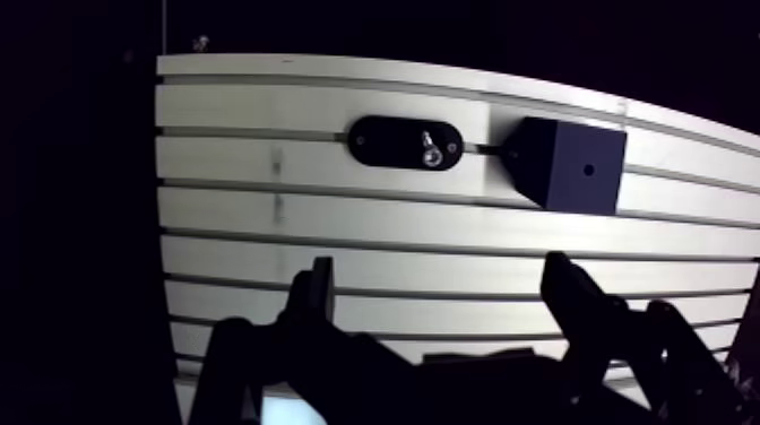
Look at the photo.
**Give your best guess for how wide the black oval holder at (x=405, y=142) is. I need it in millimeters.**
44 mm.

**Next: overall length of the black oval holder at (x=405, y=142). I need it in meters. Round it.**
0.11 m.

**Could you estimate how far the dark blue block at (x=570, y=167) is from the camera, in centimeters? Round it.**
33 cm.

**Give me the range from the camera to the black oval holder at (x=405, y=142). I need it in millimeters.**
380 mm.

